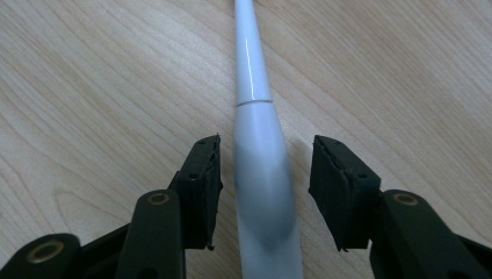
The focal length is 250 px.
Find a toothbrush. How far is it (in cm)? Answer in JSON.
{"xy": [268, 235], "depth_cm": 8.6}
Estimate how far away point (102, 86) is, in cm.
11.9
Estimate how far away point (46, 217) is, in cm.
11.5
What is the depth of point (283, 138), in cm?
9.3
